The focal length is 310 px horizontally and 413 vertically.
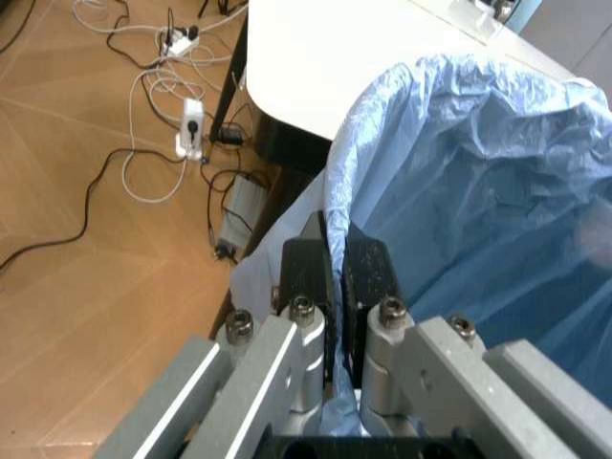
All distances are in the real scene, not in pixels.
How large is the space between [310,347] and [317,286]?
0.017 meters

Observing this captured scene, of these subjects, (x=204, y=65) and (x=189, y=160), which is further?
(x=204, y=65)

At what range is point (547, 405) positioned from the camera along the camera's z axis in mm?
66

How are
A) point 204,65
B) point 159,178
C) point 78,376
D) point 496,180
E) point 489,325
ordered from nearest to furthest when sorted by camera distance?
point 496,180 → point 489,325 → point 78,376 → point 159,178 → point 204,65

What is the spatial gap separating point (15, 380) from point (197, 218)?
1.903ft

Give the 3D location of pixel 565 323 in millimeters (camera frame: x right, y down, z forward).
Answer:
(173, 46, 203)

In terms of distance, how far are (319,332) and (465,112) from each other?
0.449 ft

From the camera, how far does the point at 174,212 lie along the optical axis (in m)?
1.093

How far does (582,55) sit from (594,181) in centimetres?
209.3

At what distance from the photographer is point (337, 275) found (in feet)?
0.364

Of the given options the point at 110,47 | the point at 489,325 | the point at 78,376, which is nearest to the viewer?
the point at 489,325

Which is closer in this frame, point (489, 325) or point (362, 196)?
point (362, 196)

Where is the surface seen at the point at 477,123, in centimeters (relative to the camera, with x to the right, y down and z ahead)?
(9.9, -4.6, 17.6)

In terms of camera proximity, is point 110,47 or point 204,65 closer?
point 110,47

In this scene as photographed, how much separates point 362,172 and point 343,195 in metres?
0.027

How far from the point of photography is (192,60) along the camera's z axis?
60.27 inches

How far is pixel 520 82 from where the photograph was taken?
0.541 ft

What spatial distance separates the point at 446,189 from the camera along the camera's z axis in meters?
0.202

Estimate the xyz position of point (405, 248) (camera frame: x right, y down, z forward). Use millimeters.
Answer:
(74, 9, 226)

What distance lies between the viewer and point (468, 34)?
2.206ft

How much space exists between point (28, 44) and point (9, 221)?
635 millimetres

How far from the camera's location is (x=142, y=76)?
133.4cm

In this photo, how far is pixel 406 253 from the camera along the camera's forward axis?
22.8cm
